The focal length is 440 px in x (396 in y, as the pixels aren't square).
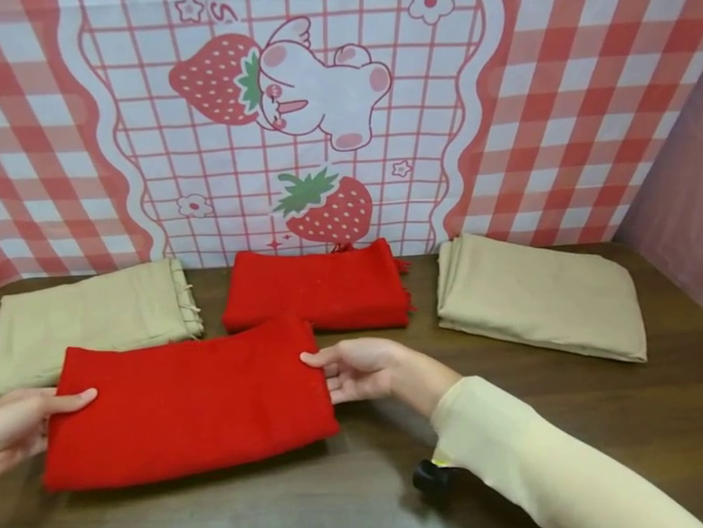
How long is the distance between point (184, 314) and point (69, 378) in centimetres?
16.6

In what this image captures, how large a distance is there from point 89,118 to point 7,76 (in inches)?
3.36

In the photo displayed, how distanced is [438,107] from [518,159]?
0.149 meters

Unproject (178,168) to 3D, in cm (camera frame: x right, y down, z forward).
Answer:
(-22.2, -13.6, 54.0)

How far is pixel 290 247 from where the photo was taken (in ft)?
2.216

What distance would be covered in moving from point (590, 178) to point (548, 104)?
16.2 centimetres

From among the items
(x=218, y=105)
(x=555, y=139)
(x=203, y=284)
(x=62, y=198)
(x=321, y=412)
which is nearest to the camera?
(x=321, y=412)

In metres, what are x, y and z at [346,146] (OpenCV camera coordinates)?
(-0.007, -0.169, 0.567)

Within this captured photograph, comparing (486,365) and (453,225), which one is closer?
(486,365)

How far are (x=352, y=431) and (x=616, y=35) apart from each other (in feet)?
1.882

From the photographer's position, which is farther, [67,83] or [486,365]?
[486,365]

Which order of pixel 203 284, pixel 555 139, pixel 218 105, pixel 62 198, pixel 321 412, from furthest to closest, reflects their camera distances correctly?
pixel 203 284 > pixel 555 139 > pixel 62 198 > pixel 218 105 > pixel 321 412

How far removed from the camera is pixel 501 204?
66.6cm

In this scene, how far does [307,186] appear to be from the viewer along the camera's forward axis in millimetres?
598

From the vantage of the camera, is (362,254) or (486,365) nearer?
(486,365)

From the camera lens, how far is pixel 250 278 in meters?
0.617

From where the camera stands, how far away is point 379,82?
518 mm

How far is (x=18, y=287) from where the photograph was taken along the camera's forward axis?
62.9 cm

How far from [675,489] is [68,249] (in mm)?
773

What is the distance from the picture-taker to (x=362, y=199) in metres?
0.636

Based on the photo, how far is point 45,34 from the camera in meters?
0.396

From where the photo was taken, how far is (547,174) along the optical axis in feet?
2.112

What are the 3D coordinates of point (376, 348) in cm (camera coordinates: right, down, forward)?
(2.3, 8.9, 42.6)
